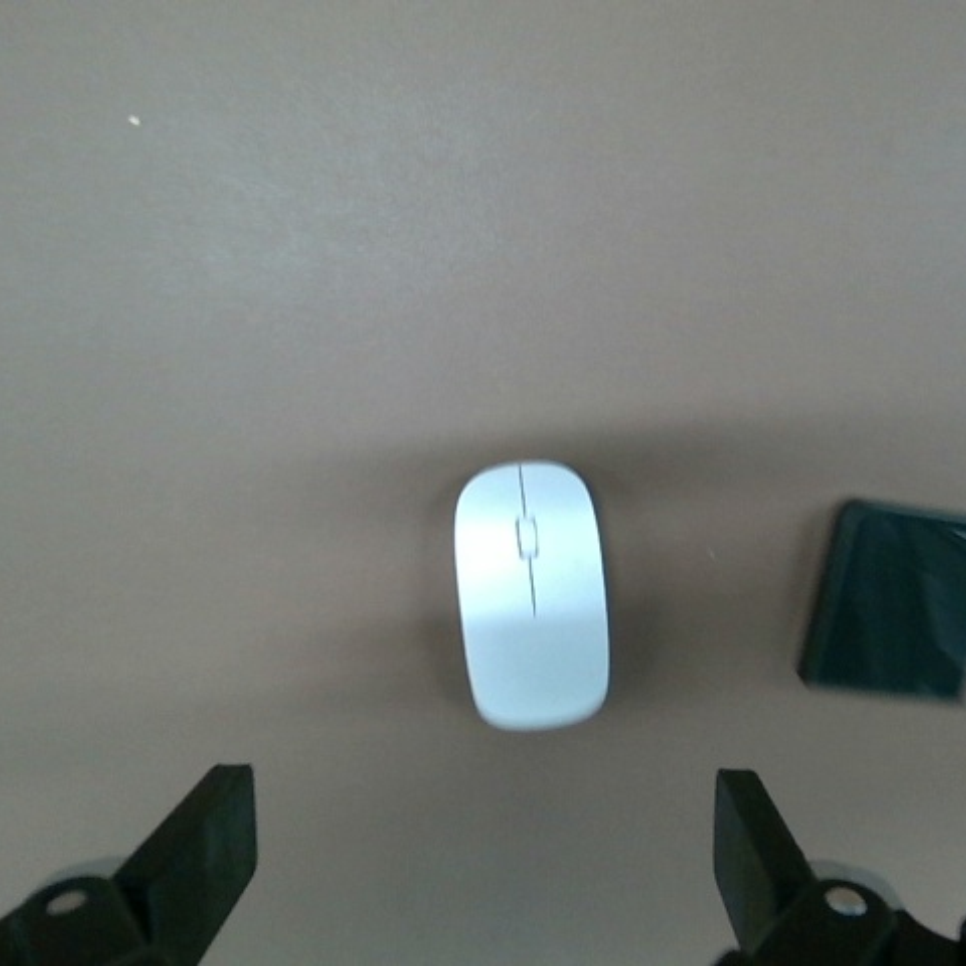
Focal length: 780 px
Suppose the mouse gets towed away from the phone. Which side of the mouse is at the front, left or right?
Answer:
Left.
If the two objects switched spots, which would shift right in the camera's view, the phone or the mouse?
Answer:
The mouse.
